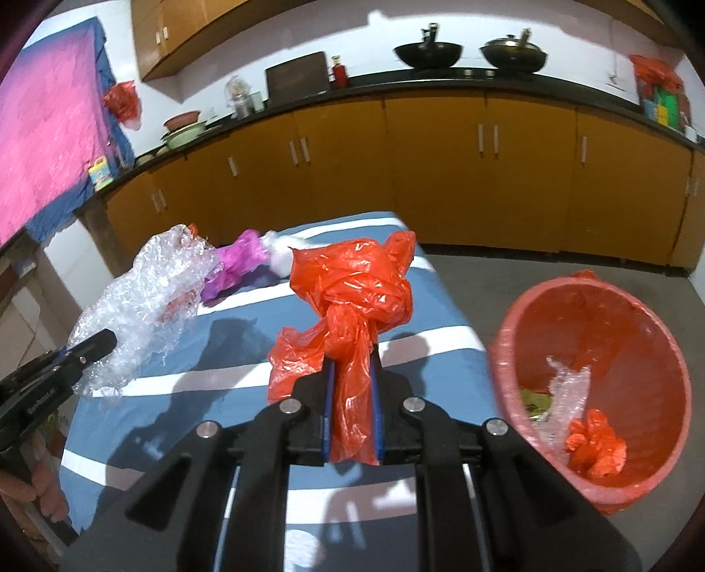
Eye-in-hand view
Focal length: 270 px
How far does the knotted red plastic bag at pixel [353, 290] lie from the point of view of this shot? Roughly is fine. 12 cm
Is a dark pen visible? No
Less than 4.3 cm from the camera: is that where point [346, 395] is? No
